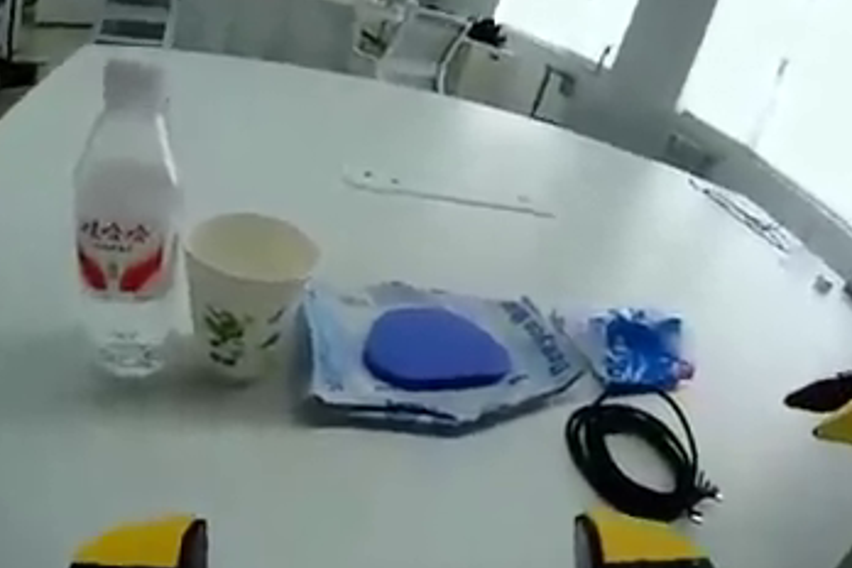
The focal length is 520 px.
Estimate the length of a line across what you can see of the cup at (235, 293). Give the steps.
True size ≈ 9.1 cm
Edge pixels: (210, 363), (264, 216)
Size in the image = √((264 − 210)² + (363 − 216)²) = 157 px
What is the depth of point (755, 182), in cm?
221.9
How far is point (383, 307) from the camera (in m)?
0.378
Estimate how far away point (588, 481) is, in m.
0.308
